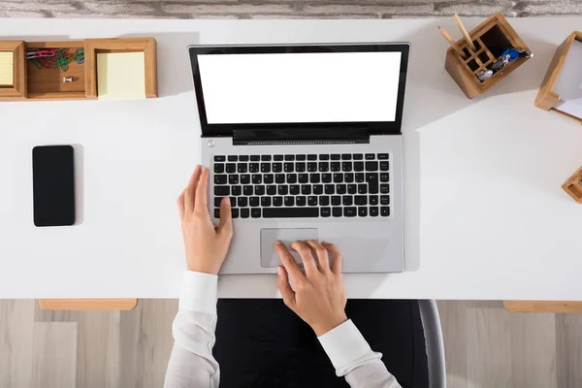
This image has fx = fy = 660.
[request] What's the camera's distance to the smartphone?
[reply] 1109 mm
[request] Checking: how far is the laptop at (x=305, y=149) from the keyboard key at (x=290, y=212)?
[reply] 106 mm
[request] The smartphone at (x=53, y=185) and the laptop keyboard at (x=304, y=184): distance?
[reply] 419 mm
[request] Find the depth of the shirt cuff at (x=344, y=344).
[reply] 1088 mm
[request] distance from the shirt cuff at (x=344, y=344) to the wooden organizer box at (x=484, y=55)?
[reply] 518 mm
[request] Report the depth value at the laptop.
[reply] 1087 mm
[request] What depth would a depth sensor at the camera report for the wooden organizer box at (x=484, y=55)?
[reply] 1057 mm
